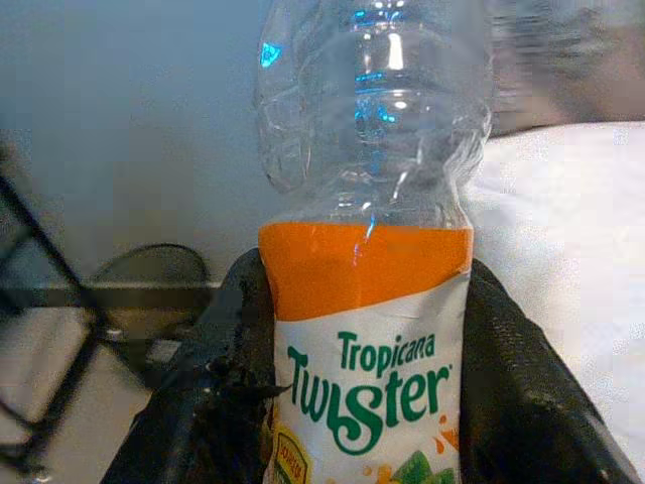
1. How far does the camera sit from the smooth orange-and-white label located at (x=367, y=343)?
6.3 cm
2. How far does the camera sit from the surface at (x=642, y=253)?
32.0 cm
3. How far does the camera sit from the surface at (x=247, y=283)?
7.6 cm
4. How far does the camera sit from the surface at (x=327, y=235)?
6.4 cm
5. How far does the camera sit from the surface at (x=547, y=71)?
45.3 cm
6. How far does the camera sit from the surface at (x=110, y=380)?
88.6 cm
